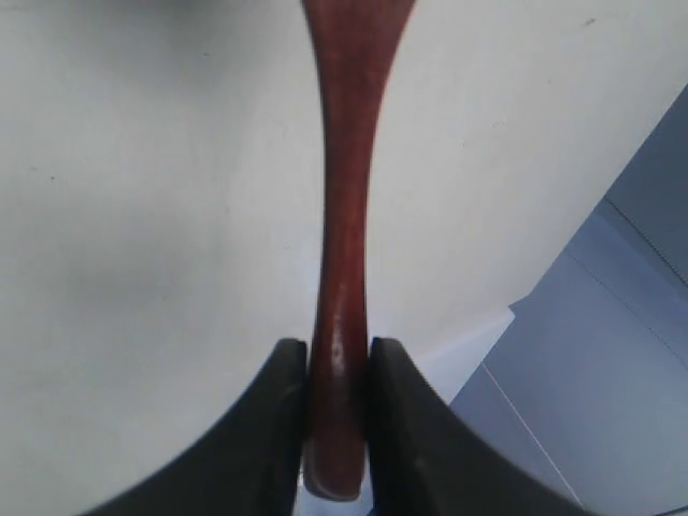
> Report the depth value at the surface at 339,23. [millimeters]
84 mm
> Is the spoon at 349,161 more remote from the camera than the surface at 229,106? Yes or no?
no
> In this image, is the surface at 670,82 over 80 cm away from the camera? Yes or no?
no
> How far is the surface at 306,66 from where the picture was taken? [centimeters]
21.2 cm
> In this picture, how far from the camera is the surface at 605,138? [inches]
16.3 in
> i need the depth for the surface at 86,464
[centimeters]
39.6 cm
